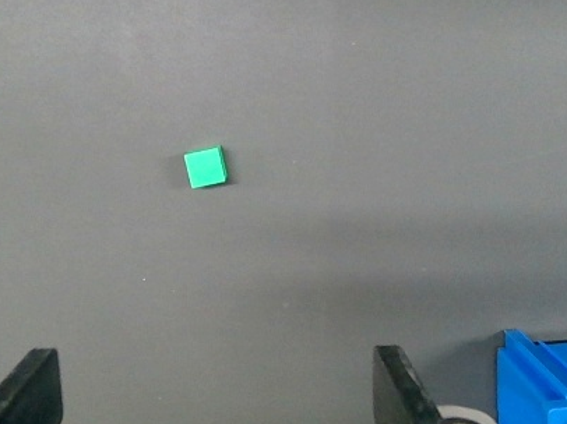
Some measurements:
Is the pointing axis of your fingers within 2 cm of the green cube at [207, 169]? True or false? False.
From the fingertips, how far forward (along the gripper axis) is the green cube at [207, 169]? Measure in centimetres. About 40.7 cm.
